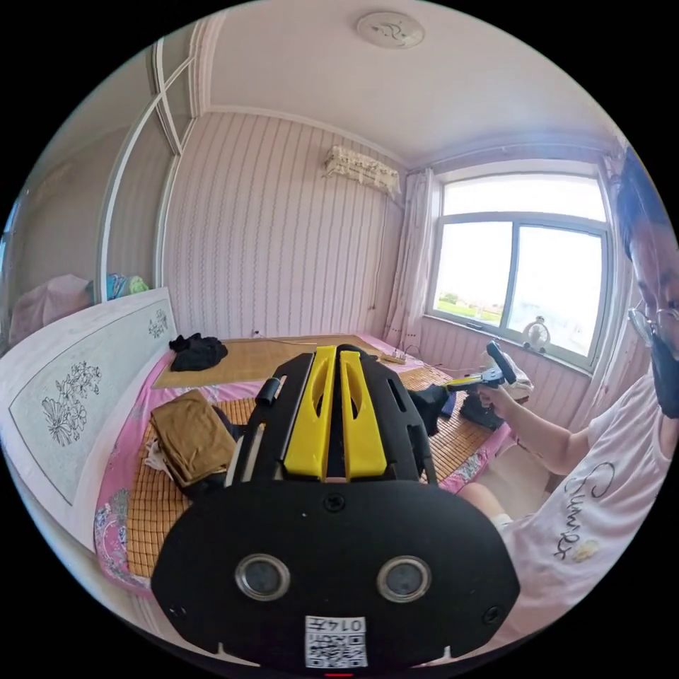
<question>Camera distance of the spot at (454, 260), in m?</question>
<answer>I'd say 2.240 metres.</answer>
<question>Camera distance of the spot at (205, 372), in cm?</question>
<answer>That's 129.9 centimetres.</answer>
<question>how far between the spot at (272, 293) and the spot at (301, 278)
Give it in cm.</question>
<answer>Around 37.7 centimetres.</answer>
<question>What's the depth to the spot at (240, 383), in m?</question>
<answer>I'd say 1.231 metres.</answer>
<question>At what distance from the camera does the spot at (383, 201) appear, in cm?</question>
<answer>It's about 229.3 centimetres away.</answer>
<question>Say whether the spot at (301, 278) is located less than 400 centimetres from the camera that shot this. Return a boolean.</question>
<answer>true</answer>
